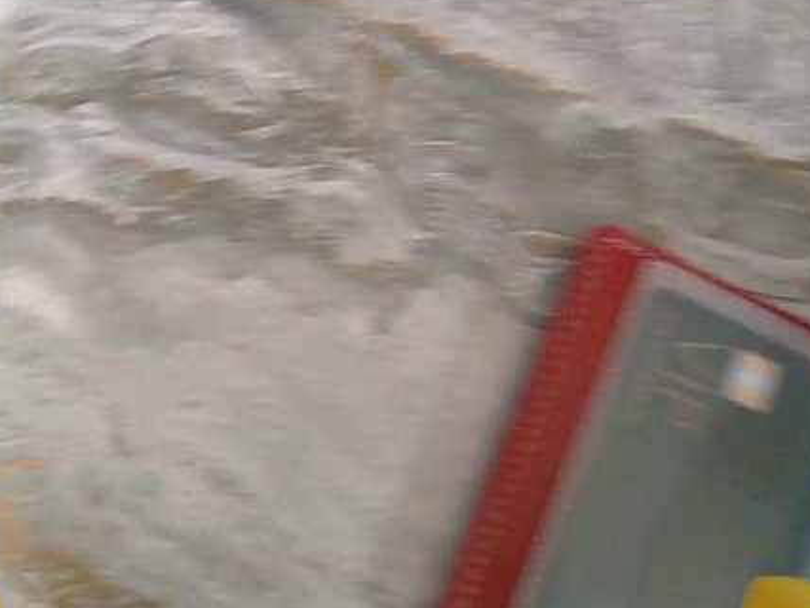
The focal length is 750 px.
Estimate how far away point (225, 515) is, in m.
0.144
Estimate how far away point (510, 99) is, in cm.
16.5
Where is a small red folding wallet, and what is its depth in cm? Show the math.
Position in the image: (683, 422)
Edge pixels: (494, 464), (776, 573)
Span in pixels = √((776 − 494)² + (573 − 464)²) = 302 px
Actual span ≈ 6.0 cm
Distance from the camera = focal length × actual span / span in pixels = 750 × 6.0 / 302 = 14.9 cm
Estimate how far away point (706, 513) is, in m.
0.148
